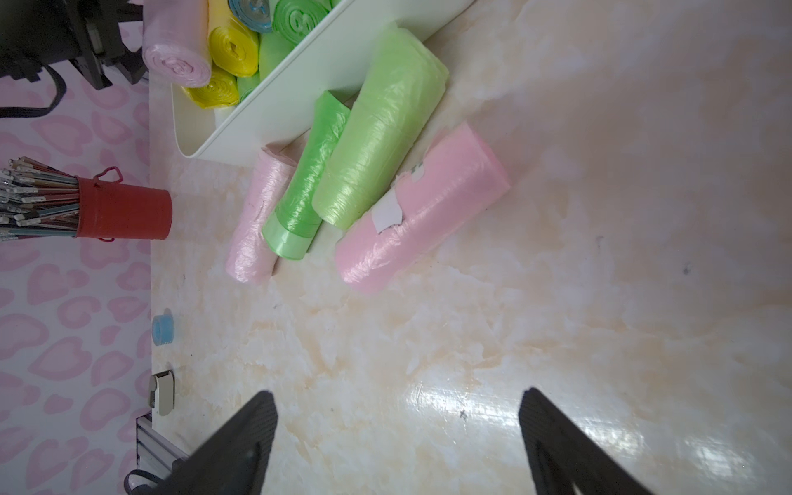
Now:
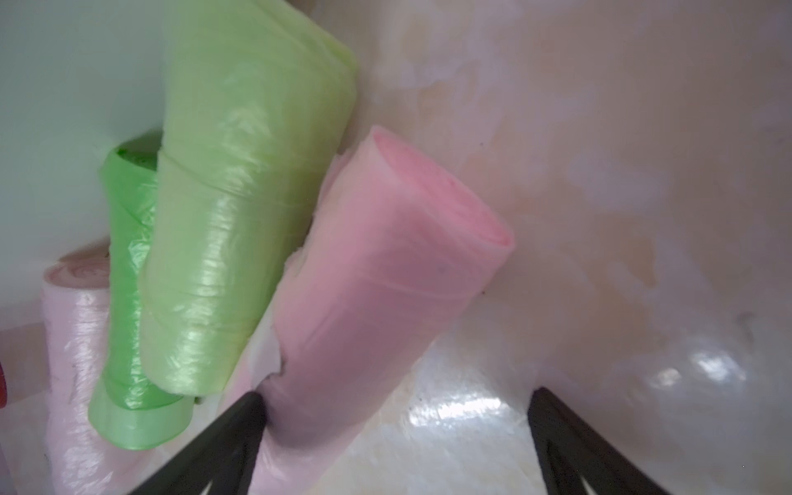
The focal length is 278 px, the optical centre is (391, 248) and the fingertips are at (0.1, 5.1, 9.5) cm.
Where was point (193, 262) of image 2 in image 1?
[358, 150]
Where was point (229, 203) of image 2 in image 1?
[380, 126]
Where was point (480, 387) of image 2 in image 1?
[470, 258]
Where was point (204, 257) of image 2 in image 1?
[364, 150]
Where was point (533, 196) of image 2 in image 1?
[523, 164]
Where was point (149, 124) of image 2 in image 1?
[344, 84]
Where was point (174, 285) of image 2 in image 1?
[345, 160]
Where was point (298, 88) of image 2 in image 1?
[420, 80]
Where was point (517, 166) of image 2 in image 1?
[520, 148]
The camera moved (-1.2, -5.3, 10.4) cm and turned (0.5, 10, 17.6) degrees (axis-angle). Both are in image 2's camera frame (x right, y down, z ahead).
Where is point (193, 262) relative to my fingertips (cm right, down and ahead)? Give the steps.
Same point in image 1: (358, 150)
Lens distortion: small, but non-square pixels can throw off triangulation
Estimated depth ≈ 9.3 cm
Right of the camera = (x - centre x) * depth / focal length = (193 - 391) * 9.3 / 278 = -6.6 cm
Down from the camera = (y - centre y) * depth / focal length = (262 - 248) * 9.3 / 278 = 0.5 cm
From the fingertips = (right, down, depth) - fingertips = (-6.6, 0.5, 9.3) - (0.1, 5.1, 9.5) = (-6.7, -4.6, -0.2) cm
Between the fingers? no
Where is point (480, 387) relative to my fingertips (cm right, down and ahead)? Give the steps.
Same point in image 1: (470, 258)
Lens distortion: small
Corrected for the turn = (470, 258) rotated by (-0.5, -10, -17.6) degrees = (420, 244)
Disparity in y = 244 - 387 = -143 px
Pixels from centre = 244 - 248 = -4 px
Depth = (focal length * move down - pixels from centre * move ahead) / disparity = (278 * (-5.3) - (-4) * 10.4) / (-143) = (-1473.4 - (-41.6)) / (-143) = -1431.8 / (-143) = 10.0 cm
Right of the camera ≈ 3.2 cm
Down from the camera ≈ 4.7 cm
From the fingertips = (right, down, depth) - fingertips = (3.2, 4.7, 10.0) - (0.1, 5.1, 9.5) = (3.1, -0.4, 0.5) cm
Between the fingers? maybe
